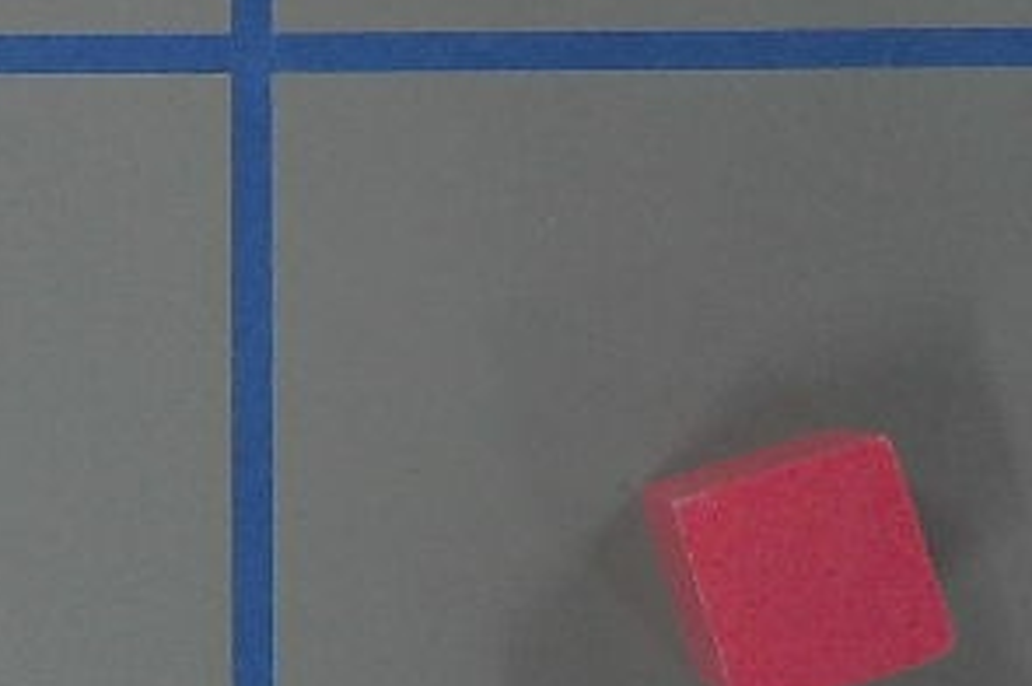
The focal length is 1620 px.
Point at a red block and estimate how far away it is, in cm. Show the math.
Location: (795, 568)
Edge pixels: (679, 608), (918, 530)
Apparent size = sqrt((918 - 679)^2 + (608 - 530)^2) = 251 px
Real size ≈ 5.5 cm
Distance = focal length * real size / apparent size = 1620 * 5.5 / 251 = 35.5 cm
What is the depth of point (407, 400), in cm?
40.4
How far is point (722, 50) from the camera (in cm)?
41.1
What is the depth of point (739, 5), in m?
0.411
